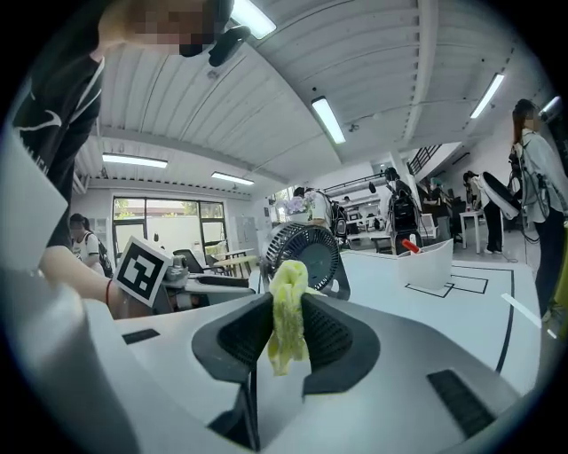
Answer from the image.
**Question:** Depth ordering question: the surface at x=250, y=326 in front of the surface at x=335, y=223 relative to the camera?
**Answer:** yes

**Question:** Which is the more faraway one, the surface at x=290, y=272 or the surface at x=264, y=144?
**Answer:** I'd go with the surface at x=264, y=144.

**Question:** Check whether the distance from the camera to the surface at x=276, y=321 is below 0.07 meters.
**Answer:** no

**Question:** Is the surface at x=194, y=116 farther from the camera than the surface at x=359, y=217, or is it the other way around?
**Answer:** the surface at x=359, y=217

